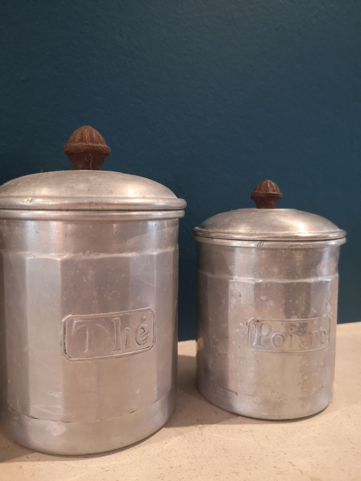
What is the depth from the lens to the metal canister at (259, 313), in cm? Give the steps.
Edge pixels: (268, 179), (268, 419)
Real span across the line of sight: about 14.5 cm
Span in the image = 419 - 179 = 240 px
Focal length: about 380 px
Distance from the camera = focal length * real span / span in the image = 380 * 14.5 / 240 = 23.0 cm
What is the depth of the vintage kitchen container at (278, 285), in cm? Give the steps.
Edge pixels: (271, 181), (252, 417)
Real span across the line of sight: about 14.4 cm
Span in the image = sqrt((271 - 252)^2 + (417 - 181)^2) = 237 px
Distance from the camera = focal length * real span / span in the image = 380 * 14.4 / 237 = 23.1 cm
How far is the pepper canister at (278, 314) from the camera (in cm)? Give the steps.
Edge pixels: (268, 180), (268, 419)
Real span across the line of sight: about 14.4 cm
Span in the image = 419 - 180 = 239 px
Distance from the camera = focal length * real span / span in the image = 380 * 14.4 / 239 = 22.9 cm
